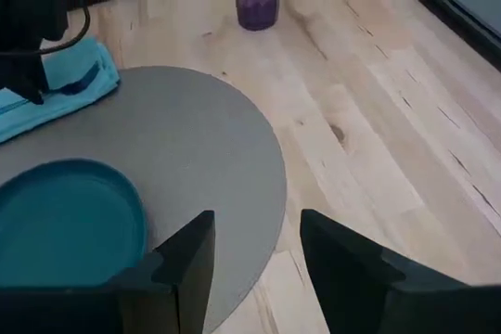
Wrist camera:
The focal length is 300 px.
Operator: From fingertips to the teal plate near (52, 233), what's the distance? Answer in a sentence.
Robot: The gap from the gripper tips to the teal plate is around 10.8 inches.
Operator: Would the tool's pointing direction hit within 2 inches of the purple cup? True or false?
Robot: False.
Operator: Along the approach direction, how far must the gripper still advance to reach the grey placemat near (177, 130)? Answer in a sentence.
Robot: For the fingertips to be even with the grey placemat near (177, 130), the arm must advance 10.6 inches.
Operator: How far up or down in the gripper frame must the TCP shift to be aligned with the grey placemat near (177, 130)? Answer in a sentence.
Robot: The up/down offset of the grey placemat near (177, 130) from the tool axis, in the gripper's own frame, is 1.2 inches down.
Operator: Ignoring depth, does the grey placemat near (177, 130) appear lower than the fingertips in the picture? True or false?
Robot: False.
